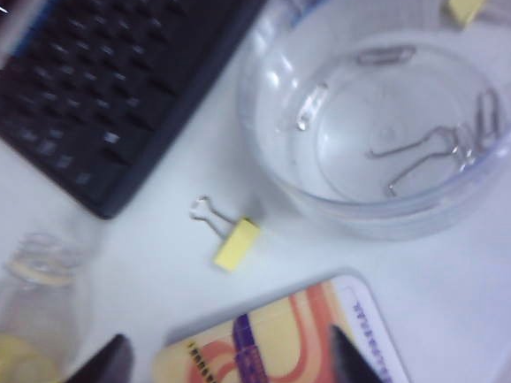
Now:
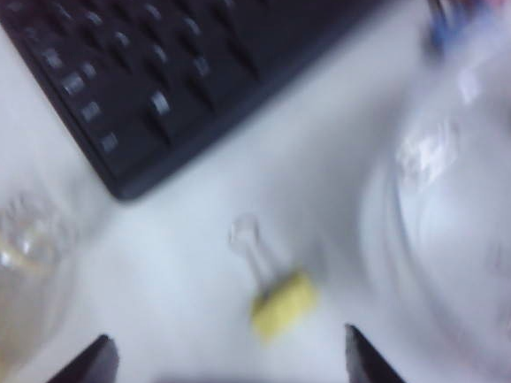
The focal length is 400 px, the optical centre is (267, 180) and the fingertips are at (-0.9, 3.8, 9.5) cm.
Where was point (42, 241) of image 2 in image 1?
[55, 261]
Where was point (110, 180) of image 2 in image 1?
[93, 206]
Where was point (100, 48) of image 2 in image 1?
[59, 115]
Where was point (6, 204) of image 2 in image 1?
[21, 246]
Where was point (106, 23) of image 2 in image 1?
[59, 97]
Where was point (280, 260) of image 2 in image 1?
[231, 217]
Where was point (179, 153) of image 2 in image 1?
[137, 168]
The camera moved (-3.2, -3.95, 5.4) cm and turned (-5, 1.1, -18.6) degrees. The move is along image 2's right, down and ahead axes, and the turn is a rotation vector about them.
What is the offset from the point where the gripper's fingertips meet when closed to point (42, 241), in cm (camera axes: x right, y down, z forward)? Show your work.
Same point in image 1: (55, 261)
Lens distortion: small
Without the rotation = (55, 261) rotated by (5, -1.1, 18.6) degrees = (37, 154)
Shift in y = 154 - 241 = -87 px
Pixels from centre = 154 - 180 = -26 px
Depth = (focal length × move down - pixels from centre × move ahead) / shift = (400 × (-3.95) - (-26) × 5.4) / (-87) = (-1580 - (-140.4)) / (-87) = -1439.6 / (-87) = 16.5 cm
Right of the camera = (x - centre x) × depth / focal length = (42 - 267) × 16.5 / 400 = -9.3 cm
Down from the camera = (y - centre y) × depth / focal length = (241 - 180) × 16.5 / 400 = 2.5 cm
Offset = (right, down, depth) - fingertips = (-9.3, 2.5, 16.5) - (-0.9, 3.8, 9.5) = (-8.4, -1.3, 7.0) cm
Would closing now pinch that exact spot? no
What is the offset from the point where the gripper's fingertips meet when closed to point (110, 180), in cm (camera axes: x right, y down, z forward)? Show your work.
Same point in image 1: (93, 206)
Lens distortion: small
Without the rotation = (93, 206) rotated by (5, -1.1, 18.6) degrees = (90, 113)
Shift in y = 113 - 180 = -67 px
Pixels from centre = 113 - 180 = -67 px
Depth = (focal length × move down - pixels from centre × move ahead) / shift = (400 × (-3.95) - (-67) × 5.4) / (-67) = (-1580 - (-361.8)) / (-67) = -1218.2 / (-67) = 18.2 cm
Right of the camera = (x - centre x) × depth / focal length = (110 - 267) × 18.2 / 400 = -7.1 cm
Down from the camera = (y - centre y) × depth / focal length = (180 - 180) × 18.2 / 400 = 0.0 cm
Offset = (right, down, depth) - fingertips = (-7.1, 0.0, 18.2) - (-0.9, 3.8, 9.5) = (-6.2, -3.8, 8.7) cm
Would closing now pinch that exact spot? no
